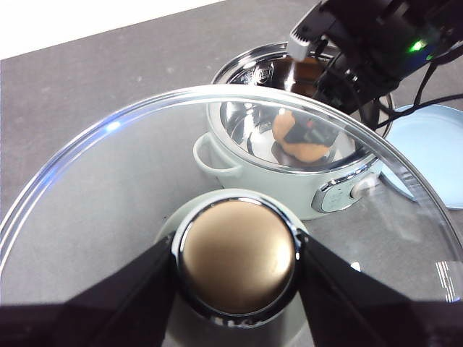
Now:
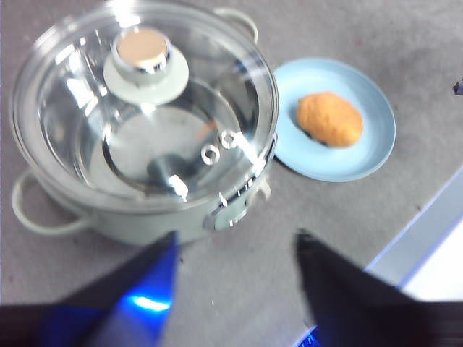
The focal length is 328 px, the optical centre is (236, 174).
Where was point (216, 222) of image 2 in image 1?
[324, 200]
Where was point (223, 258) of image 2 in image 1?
hidden
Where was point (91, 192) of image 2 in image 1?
[243, 152]
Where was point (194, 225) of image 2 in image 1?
[305, 200]
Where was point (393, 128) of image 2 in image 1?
out of view
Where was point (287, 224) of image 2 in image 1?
[385, 235]
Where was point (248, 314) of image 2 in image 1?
hidden
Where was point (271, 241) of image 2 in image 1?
[367, 245]
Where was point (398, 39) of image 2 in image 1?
out of view
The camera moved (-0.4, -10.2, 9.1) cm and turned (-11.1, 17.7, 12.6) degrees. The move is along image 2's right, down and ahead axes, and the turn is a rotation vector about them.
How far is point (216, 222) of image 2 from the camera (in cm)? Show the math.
Match in image 1: (324, 200)
Lens distortion: small
With the camera's turn undone = (324, 200) rotated by (11.1, -17.7, -12.6) degrees = (218, 128)
Parallax in y = 128 - 222 = -94 px
Pixels from centre = 128 - 174 = -46 px
Depth = (focal length * move down - pixels from centre * move ahead) / parallax = (328 * (-10.2) - (-46) * 9.1) / (-94) = (-3345.6 - (-418.6)) / (-94) = -2927 / (-94) = 31.1 cm
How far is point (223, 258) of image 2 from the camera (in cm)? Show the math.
Match in image 1: hidden, so can't triangulate
Depth by eye: about 39.0 cm
